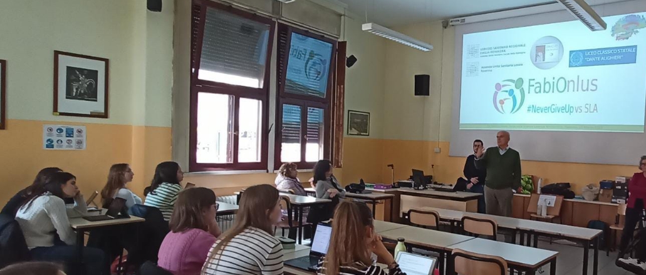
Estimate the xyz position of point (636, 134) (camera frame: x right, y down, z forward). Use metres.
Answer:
(4.64, -0.04, 6.67)

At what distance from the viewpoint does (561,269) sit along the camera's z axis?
5351 mm

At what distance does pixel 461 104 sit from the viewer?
8.56 m

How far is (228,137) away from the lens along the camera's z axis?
6.81 metres

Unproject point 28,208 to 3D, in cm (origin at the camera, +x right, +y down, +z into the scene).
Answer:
(-225, 55, 375)

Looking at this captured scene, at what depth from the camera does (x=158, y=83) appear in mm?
5805

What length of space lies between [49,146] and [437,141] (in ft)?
20.9

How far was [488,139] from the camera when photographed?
8180 millimetres

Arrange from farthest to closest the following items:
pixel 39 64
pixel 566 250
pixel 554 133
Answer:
pixel 554 133 → pixel 566 250 → pixel 39 64

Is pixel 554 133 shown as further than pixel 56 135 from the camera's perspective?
Yes

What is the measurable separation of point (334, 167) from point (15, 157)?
483cm

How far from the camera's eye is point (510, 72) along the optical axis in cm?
792

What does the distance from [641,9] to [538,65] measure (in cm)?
162

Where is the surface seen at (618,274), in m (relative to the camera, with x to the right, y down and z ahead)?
(3.43, 1.59, 5.23)

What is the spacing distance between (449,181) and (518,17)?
3.18 metres

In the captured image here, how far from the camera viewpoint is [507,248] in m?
3.43

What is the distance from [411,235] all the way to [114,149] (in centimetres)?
368

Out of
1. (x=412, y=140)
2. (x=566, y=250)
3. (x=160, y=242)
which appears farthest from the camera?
(x=412, y=140)

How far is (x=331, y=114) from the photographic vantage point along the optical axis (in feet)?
27.6

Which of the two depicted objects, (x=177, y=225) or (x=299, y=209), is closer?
(x=177, y=225)

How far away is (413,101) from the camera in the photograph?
931 centimetres

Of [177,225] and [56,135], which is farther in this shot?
[56,135]

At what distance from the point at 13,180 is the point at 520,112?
23.4 feet
